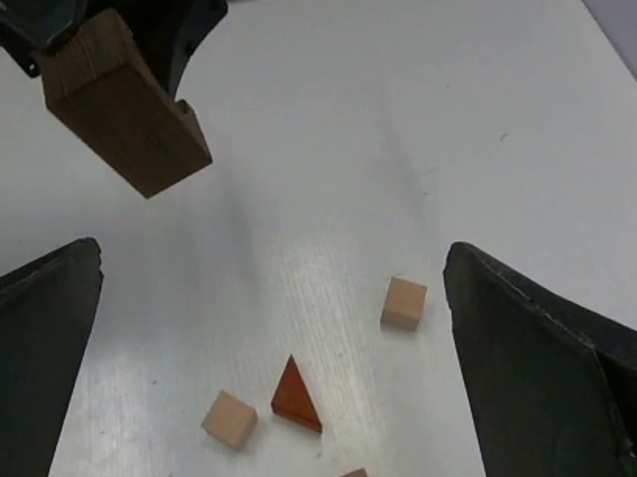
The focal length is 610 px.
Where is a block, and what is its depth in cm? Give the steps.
Position in the image: (229, 423)
Edge pixels: (211, 409), (250, 432)
Size in the image = √((250 − 211)² + (432 − 409)²) = 45 px
Physical size ≈ 3.3 cm
Depth = focal length × physical size / size in the image = 610 × 3.3 / 45 = 44.7 cm
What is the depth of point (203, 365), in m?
0.500
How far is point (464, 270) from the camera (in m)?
0.133
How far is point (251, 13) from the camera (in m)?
0.715
